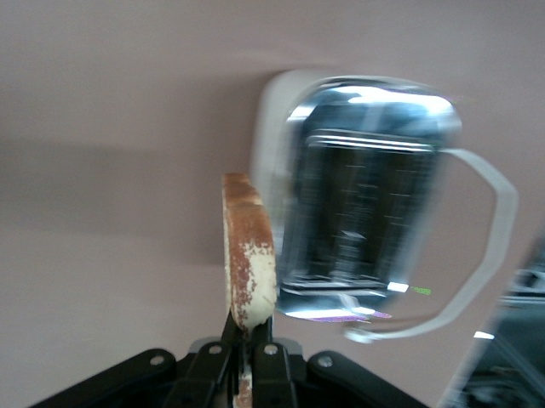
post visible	NO
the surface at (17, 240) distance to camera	44.4cm
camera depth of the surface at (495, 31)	44.6cm
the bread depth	12.5cm
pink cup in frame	NO
